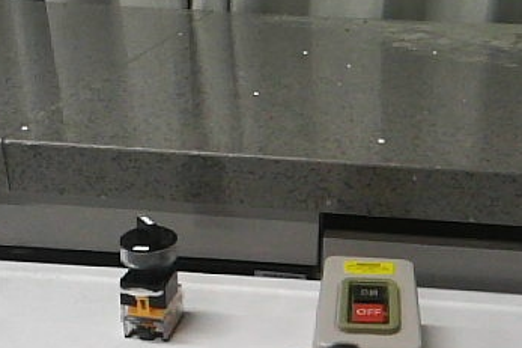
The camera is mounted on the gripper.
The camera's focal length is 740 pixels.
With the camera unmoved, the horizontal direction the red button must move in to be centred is left.
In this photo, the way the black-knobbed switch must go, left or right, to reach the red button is right.
